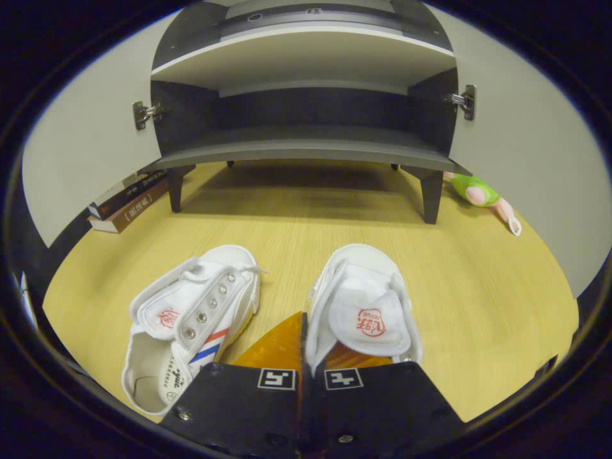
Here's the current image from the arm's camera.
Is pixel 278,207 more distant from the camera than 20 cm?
yes
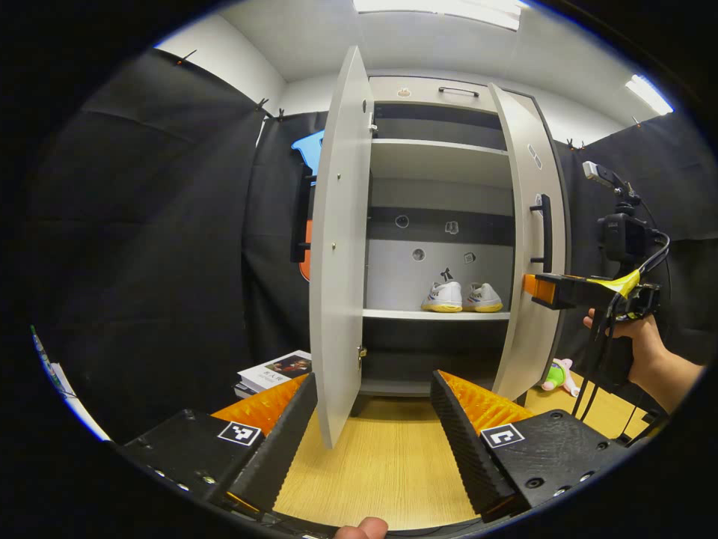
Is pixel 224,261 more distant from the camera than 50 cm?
yes
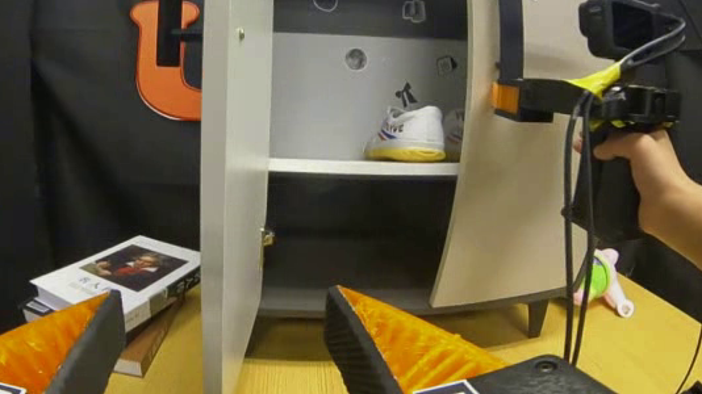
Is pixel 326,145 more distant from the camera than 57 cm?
yes
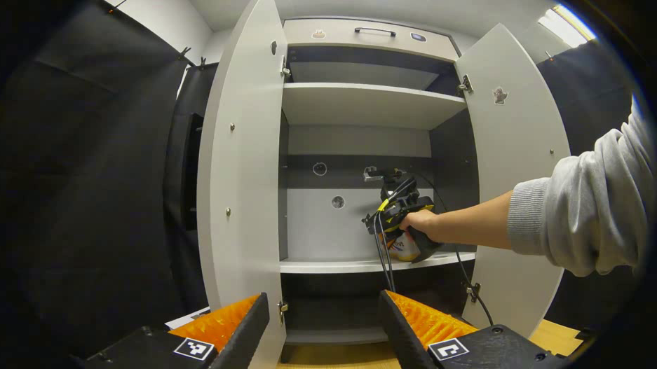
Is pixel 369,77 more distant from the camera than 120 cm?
no
